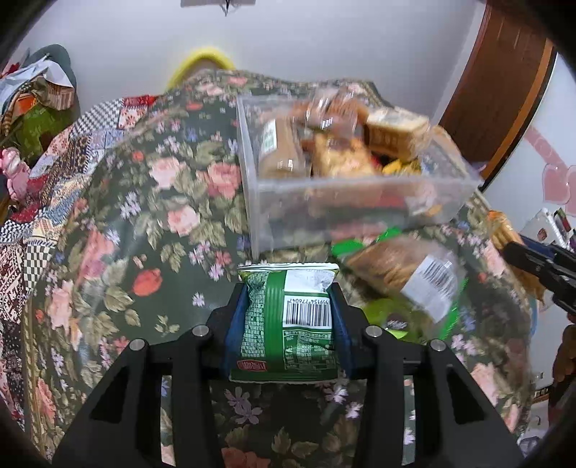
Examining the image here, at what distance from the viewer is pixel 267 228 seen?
0.148 metres

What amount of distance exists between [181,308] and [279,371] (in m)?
0.091

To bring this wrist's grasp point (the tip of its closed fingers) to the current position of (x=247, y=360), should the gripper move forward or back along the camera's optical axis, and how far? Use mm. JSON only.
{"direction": "back", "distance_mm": 41}

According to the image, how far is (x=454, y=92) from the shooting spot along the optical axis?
1327 mm

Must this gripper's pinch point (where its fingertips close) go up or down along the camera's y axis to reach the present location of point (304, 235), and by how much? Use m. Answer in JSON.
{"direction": "up", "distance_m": 0.033}

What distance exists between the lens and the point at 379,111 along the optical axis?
0.226 metres

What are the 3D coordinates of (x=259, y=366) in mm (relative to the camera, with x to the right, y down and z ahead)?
(-14, 64, 91)

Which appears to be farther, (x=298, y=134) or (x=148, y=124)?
(x=148, y=124)

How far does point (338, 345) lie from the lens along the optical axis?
0.079 meters

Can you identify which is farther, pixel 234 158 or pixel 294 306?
pixel 234 158

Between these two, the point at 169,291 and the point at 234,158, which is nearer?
the point at 169,291

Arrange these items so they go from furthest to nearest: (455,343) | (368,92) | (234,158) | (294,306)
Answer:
(368,92), (234,158), (455,343), (294,306)

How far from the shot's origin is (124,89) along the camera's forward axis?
33.10 inches

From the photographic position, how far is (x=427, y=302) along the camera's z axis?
0.350 feet

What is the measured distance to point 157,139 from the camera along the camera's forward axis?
230 mm

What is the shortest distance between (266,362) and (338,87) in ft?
2.073

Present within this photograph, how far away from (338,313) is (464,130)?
227.8cm

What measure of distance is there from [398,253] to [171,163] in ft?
0.797

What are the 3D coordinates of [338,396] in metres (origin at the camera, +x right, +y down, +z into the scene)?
(0.032, 0.106, 0.112)

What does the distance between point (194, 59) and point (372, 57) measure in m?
1.195

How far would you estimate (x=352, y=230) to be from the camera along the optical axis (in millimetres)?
181

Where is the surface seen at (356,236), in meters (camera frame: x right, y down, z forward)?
(0.061, 0.004, 0.190)

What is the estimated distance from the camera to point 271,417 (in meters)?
0.105

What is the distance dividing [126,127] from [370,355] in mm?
849

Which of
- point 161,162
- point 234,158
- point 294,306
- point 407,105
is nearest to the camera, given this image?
point 294,306

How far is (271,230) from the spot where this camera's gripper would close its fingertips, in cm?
4.4

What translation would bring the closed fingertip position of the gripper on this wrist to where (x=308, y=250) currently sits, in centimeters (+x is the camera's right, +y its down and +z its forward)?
(1.7, -2.0, 4.9)
